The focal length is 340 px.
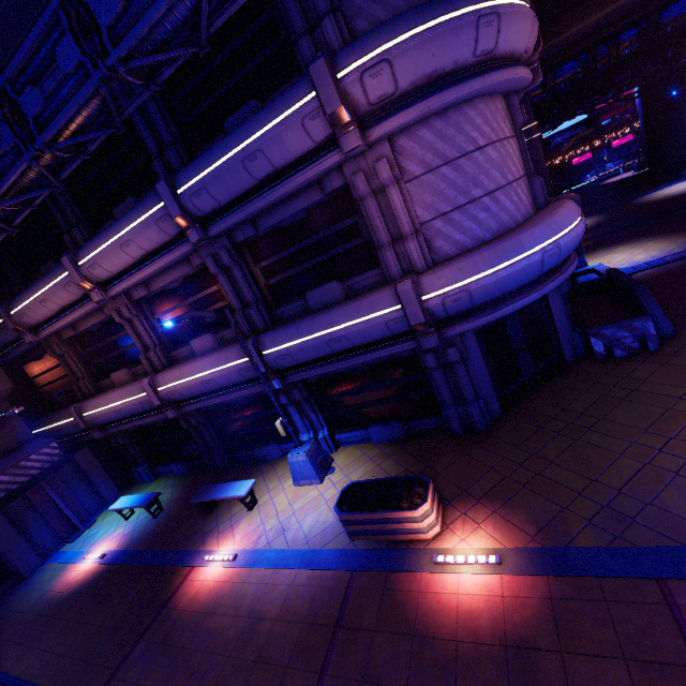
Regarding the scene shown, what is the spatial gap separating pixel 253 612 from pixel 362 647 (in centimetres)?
274

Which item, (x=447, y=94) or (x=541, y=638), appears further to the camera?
(x=447, y=94)

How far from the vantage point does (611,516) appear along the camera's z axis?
19.5 feet

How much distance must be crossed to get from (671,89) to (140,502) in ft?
153

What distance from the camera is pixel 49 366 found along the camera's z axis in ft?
52.4

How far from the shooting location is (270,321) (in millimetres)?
10375

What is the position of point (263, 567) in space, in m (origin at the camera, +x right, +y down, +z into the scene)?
(-1.91, 5.37, 8.20)

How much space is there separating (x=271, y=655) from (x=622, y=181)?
49.2m

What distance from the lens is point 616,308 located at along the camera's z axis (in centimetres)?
1244

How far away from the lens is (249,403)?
12680 mm

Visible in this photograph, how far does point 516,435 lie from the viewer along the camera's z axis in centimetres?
869

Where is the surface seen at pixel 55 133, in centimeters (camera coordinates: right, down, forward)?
(-537, -391, 640)

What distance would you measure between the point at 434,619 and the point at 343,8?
37.8ft

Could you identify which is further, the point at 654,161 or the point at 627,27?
the point at 654,161

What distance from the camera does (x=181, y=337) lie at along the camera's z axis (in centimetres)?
1247

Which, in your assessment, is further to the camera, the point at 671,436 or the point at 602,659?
the point at 671,436

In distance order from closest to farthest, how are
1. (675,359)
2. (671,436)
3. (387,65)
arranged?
(387,65) < (671,436) < (675,359)

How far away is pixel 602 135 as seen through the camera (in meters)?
49.5

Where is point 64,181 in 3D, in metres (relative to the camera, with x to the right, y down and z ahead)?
(-9.08, -5.27, 11.20)

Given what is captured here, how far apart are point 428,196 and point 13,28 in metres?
9.30

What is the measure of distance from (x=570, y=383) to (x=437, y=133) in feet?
24.6

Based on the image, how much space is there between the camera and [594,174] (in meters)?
51.8

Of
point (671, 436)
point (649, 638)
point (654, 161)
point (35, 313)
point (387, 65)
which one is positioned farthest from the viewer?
point (654, 161)
